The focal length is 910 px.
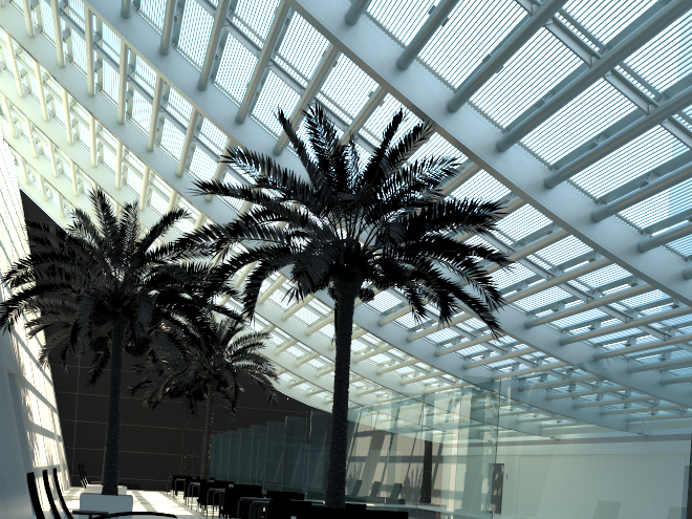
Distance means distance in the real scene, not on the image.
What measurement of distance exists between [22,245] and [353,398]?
553 inches

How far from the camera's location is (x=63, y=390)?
41.9 metres

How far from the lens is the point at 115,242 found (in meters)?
18.5

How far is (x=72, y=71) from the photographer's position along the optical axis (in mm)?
25860

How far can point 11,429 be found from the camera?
725 inches

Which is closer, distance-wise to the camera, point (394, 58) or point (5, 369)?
point (394, 58)

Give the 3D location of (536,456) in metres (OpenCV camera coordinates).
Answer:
(2.09, 2.12, 9.79)

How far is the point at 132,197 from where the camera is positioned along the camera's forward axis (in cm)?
3170

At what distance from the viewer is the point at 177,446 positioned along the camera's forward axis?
42583mm

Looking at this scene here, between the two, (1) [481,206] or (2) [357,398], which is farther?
(2) [357,398]

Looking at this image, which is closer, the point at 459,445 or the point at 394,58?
the point at 459,445

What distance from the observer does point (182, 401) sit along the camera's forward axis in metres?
43.1

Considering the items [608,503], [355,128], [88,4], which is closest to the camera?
[608,503]

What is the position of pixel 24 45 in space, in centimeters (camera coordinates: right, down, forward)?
(-806, -517, 2570)

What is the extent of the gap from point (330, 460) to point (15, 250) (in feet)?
68.4

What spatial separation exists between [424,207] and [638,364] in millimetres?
6606

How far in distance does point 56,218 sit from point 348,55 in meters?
31.1

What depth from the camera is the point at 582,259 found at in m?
17.4

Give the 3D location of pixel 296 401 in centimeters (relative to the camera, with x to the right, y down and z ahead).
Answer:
(-246, 676, 4442)

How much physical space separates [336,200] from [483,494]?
16.3ft

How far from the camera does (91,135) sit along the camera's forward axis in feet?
94.4

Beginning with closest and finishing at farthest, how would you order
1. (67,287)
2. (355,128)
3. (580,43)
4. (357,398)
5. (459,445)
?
(459,445) → (580,43) → (355,128) → (67,287) → (357,398)

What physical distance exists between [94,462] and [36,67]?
66.0 feet
